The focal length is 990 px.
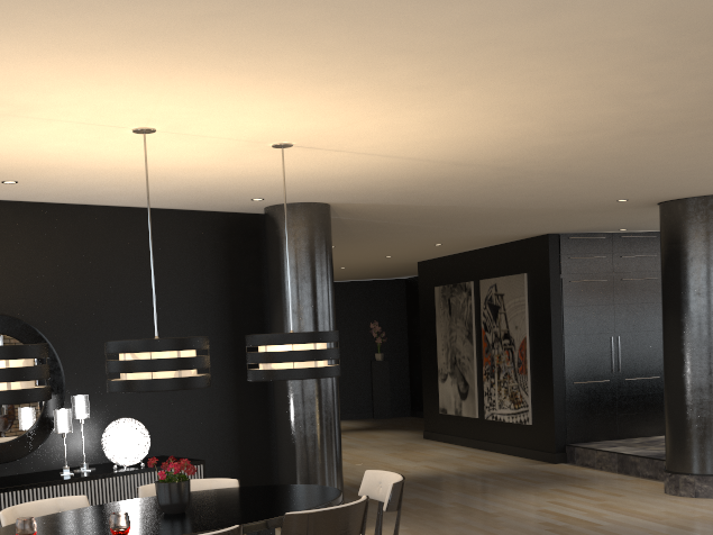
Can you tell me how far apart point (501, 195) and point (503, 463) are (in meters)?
4.74

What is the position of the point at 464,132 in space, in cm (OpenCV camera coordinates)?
(59, -74, 570)

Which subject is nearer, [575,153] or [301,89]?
[301,89]

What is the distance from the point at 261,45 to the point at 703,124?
3.12 m

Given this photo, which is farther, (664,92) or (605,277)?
(605,277)

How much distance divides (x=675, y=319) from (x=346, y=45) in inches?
250

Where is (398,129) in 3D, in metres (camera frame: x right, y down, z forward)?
(0.22, -0.73, 5.53)

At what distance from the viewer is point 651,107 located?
5379mm

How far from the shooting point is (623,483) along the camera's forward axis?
33.2ft

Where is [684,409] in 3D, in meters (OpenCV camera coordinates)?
(3.02, 1.32, 9.26)

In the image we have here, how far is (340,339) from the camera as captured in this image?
64.3 feet

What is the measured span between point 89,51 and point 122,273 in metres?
4.09

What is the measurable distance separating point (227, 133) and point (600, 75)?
1892mm

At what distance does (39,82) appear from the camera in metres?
4.13

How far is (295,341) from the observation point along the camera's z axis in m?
5.40

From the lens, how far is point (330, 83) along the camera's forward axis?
4.46 metres

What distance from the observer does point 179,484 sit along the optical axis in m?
4.95

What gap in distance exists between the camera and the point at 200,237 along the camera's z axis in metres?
8.20

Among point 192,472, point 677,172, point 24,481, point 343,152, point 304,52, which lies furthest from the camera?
point 677,172

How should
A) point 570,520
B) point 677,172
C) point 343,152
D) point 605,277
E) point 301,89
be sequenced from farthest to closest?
point 605,277
point 570,520
point 677,172
point 343,152
point 301,89

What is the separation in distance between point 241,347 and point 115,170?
2587 mm

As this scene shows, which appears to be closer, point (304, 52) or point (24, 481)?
point (304, 52)

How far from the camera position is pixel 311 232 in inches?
320
